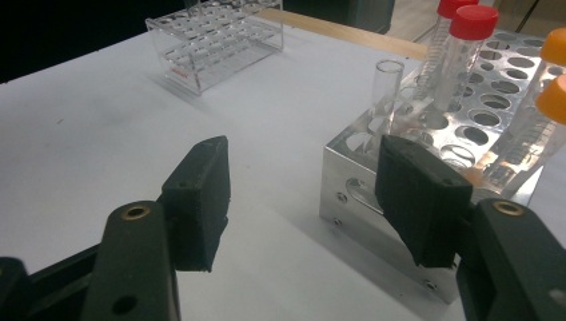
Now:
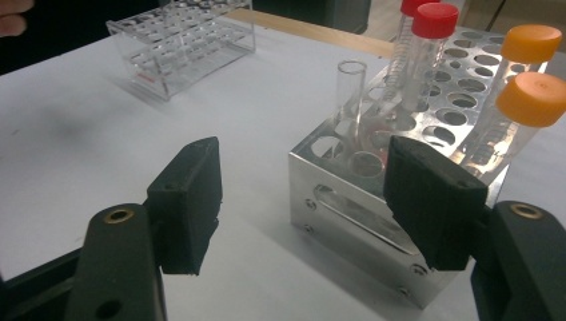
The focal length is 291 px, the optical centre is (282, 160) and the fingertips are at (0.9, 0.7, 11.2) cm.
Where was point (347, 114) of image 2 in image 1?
[380, 112]
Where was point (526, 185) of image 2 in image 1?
[558, 189]
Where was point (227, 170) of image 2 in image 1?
[257, 164]
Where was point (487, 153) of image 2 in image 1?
[522, 153]
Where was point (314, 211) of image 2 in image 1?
[345, 205]
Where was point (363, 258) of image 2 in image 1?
[390, 252]
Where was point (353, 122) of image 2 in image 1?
[385, 119]
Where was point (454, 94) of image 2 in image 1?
[487, 95]
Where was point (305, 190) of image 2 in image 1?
[337, 183]
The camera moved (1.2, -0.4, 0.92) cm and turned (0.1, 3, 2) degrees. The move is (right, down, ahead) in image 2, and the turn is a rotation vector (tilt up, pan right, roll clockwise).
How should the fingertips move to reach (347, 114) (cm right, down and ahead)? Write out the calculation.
Same point in image 1: (380, 112)
Lens distortion: small
Without the rotation = (380, 112) rotated by (-0.1, -3, -2) degrees = (362, 110)
Shift in x = 362 - 347 = 15 px
Pixels from centre = 362 - 282 = 80 px
Depth = (focal length * move right - pixels from centre * move ahead) / shift = (291 * 1.2 - 80 * 0.92) / 15 = (349.2 - 73.6) / 15 = 275.6 / 15 = 18.4 cm
Right of the camera = (x - centre x) * depth / focal length = (347 - 282) * 18.4 / 291 = 4.1 cm
Down from the camera = (y - centre y) * depth / focal length = (114 - 160) * 18.4 / 291 = -2.9 cm
Offset = (right, down, depth) - fingertips = (4.1, -2.9, 18.4) - (0.9, 0.7, 11.2) = (3.2, -3.6, 7.2) cm
If I closed now, would that point be between the fingertips? no
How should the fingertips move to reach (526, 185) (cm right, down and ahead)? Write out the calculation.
Same point in image 1: (558, 189)
Lens distortion: small
Without the rotation = (558, 189) rotated by (-0.1, -3, -2) degrees = (531, 179)
Shift in y = 179 - 185 = -6 px, too small to triangulate
Estimated depth: about 23.9 cm
Right of the camera: about 20.2 cm
Down from the camera: about 2.1 cm
Offset = (right, down, depth) - fingertips = (20.2, 2.1, 23.9) - (0.9, 0.7, 11.2) = (19.3, 1.4, 12.7) cm
If I closed now, would that point be between the fingertips? no
